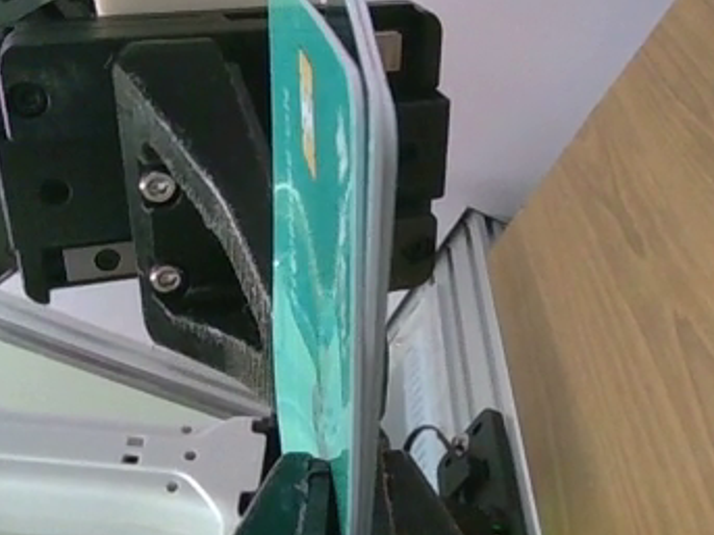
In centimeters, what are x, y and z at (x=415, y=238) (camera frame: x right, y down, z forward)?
(1.4, -0.7, 19.8)

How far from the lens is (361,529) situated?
0.074 m

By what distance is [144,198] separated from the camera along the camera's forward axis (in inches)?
6.21

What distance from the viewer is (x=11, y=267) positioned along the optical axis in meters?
0.287

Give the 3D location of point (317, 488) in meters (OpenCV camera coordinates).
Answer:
(-0.004, 0.022, 0.085)

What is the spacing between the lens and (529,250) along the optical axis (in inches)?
22.95

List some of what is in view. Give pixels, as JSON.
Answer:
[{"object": "cards", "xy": [325, 255]}]

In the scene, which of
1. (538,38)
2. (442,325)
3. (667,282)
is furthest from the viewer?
(442,325)

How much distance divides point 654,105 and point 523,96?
0.134m

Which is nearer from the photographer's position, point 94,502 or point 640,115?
point 94,502

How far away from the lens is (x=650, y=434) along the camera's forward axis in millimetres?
398

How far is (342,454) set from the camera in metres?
0.080

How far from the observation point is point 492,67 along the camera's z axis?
0.605 m

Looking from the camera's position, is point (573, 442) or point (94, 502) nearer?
point (94, 502)

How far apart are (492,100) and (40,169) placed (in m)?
0.497

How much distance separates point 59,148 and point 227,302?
48 millimetres

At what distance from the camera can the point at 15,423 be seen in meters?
0.416

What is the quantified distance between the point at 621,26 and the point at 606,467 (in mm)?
323
